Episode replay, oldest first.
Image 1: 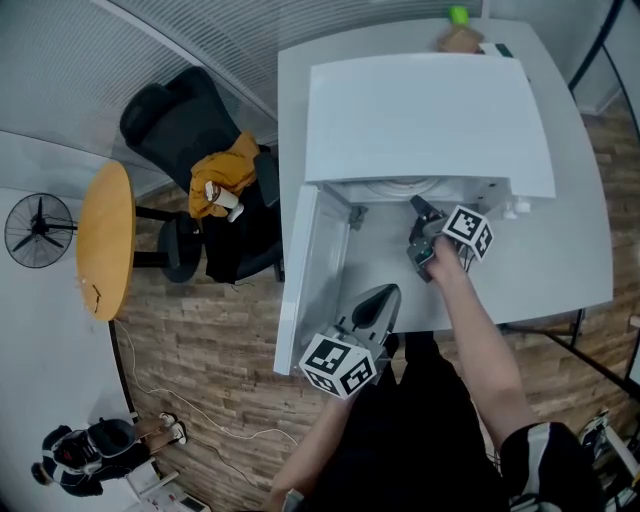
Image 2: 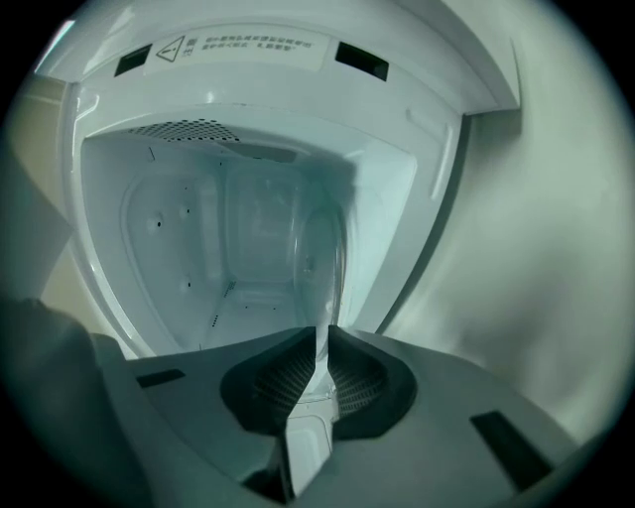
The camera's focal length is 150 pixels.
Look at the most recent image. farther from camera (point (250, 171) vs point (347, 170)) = point (250, 171)
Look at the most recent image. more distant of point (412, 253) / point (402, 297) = point (402, 297)
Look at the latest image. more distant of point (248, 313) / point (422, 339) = point (248, 313)
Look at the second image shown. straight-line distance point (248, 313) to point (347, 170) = 332 mm
